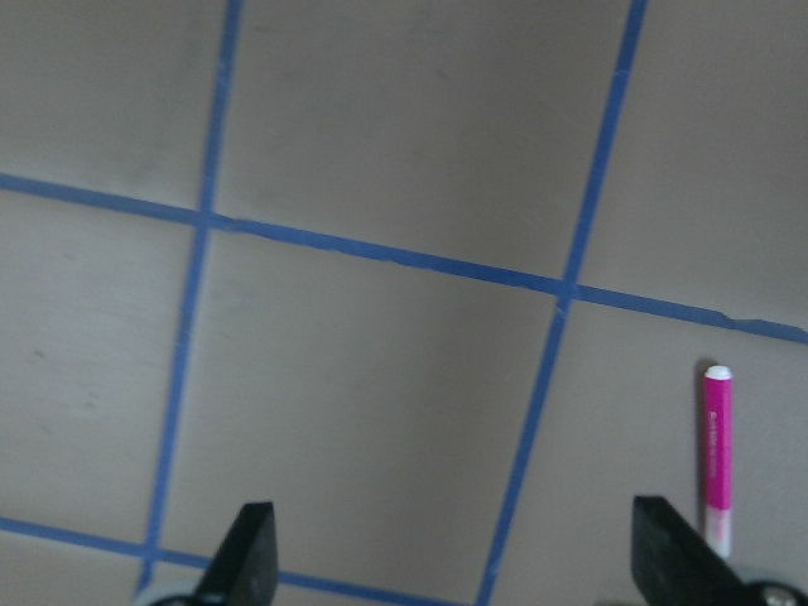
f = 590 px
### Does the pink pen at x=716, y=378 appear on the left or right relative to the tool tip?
right

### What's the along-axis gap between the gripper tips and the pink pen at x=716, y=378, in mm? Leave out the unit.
230

